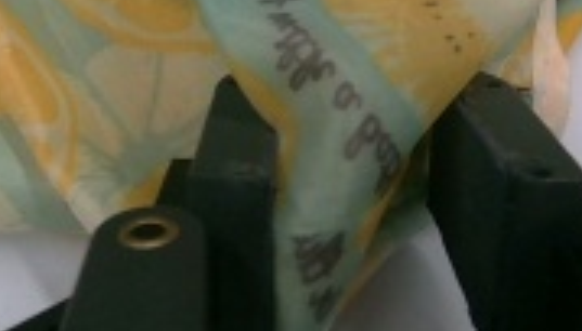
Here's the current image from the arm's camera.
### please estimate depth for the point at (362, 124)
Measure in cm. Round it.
8 cm

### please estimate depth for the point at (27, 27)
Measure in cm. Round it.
10 cm

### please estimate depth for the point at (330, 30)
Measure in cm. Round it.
8 cm

